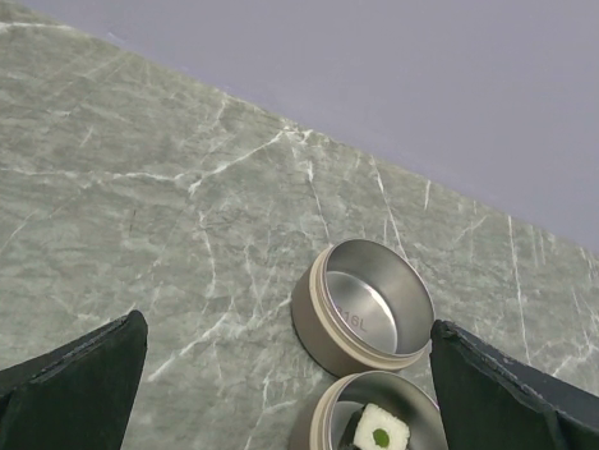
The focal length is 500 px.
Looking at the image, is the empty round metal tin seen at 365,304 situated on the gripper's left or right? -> right
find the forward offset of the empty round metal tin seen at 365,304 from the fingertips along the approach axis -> 18.2 centimeters
